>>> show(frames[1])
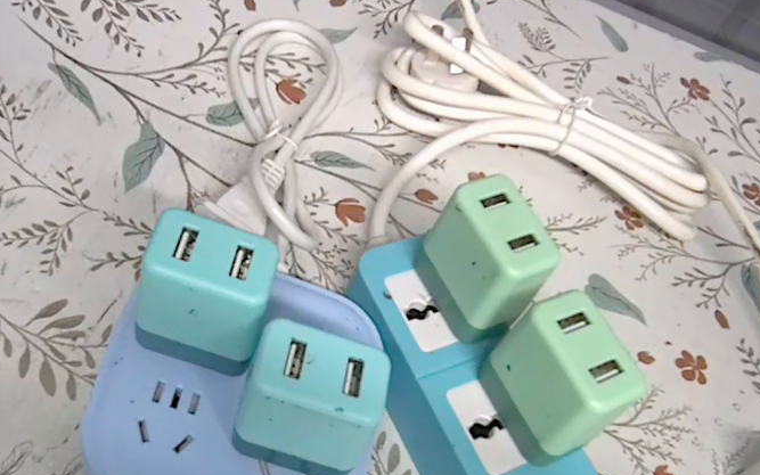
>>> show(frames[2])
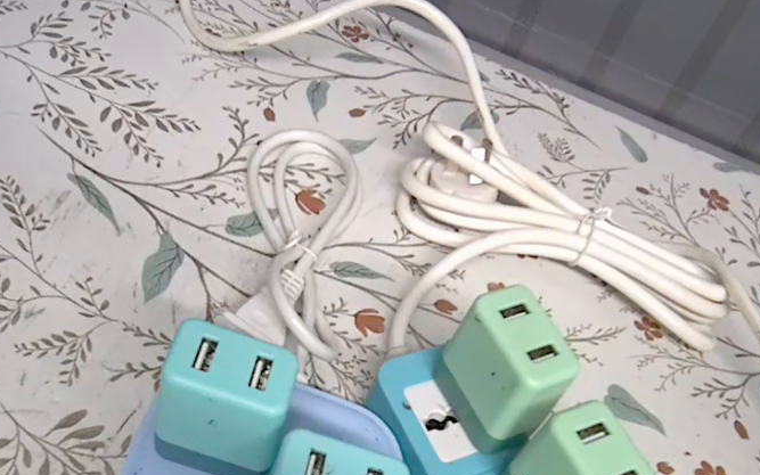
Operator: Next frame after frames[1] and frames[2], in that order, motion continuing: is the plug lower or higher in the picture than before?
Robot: Lower.
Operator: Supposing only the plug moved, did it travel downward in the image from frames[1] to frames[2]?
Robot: Yes.
